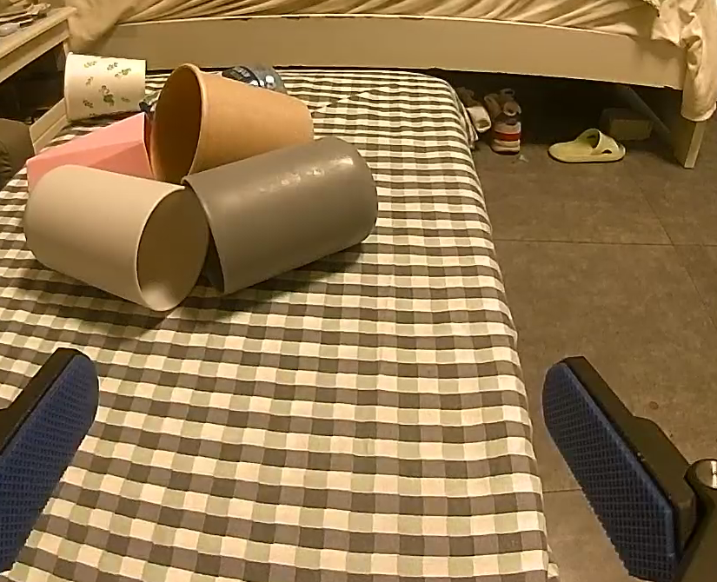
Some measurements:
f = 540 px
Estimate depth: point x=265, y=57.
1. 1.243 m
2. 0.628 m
1
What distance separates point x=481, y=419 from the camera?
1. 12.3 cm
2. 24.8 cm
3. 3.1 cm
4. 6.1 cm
2
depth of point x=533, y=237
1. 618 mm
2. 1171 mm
2
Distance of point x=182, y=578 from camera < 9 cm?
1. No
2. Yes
1
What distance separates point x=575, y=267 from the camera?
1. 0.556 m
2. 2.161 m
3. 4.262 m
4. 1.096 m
4
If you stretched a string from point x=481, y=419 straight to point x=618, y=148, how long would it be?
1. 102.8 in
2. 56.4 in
2
